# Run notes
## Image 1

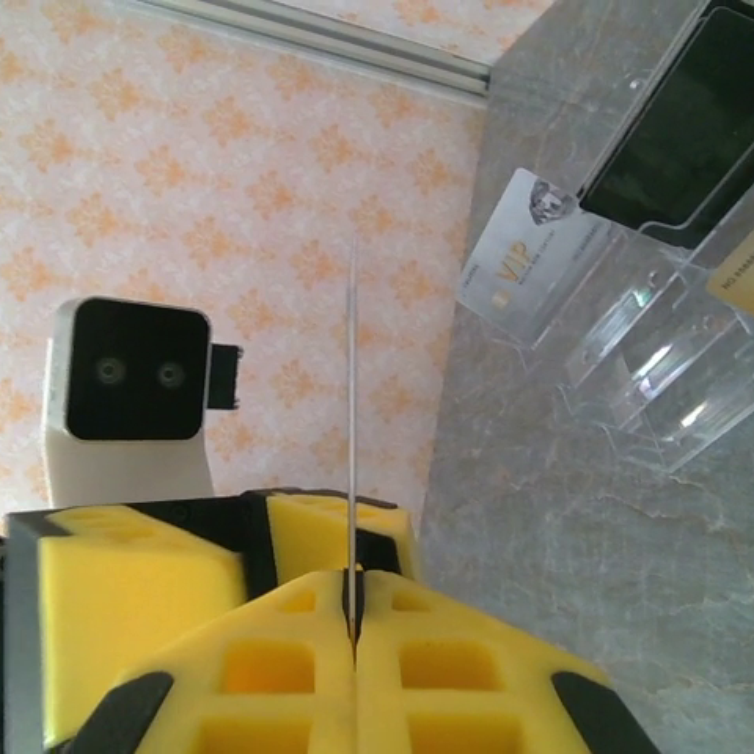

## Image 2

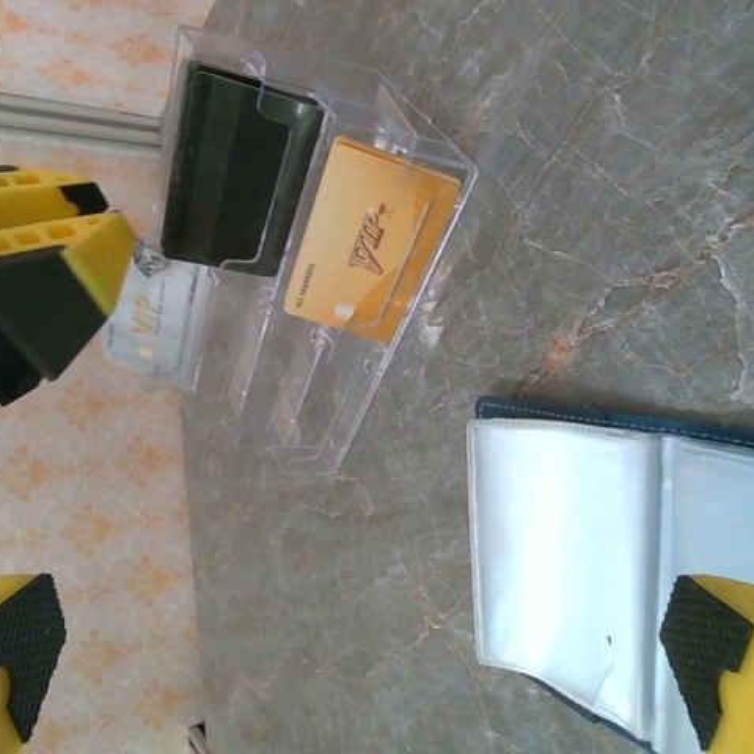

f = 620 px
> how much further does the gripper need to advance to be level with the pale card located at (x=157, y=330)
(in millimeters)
255 millimetres
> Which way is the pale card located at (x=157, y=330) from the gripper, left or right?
Left
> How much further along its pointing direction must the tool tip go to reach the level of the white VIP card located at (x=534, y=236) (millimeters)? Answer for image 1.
250 millimetres
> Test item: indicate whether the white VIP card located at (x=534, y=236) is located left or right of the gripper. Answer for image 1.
Right
